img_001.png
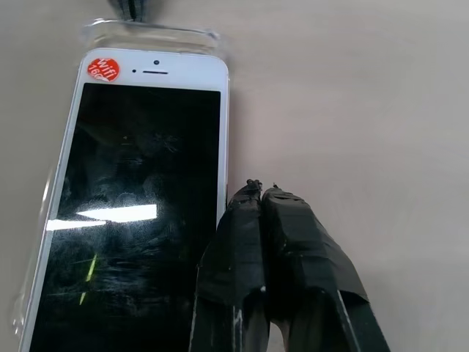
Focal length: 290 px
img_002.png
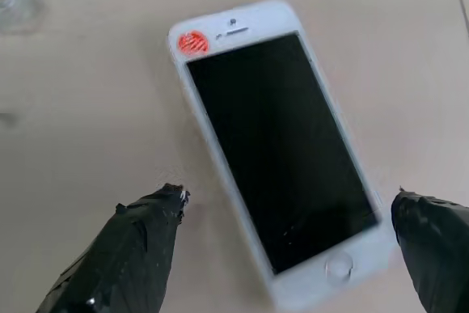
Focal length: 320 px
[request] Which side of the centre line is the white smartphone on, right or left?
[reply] right
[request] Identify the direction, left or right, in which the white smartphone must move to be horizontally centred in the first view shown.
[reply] right
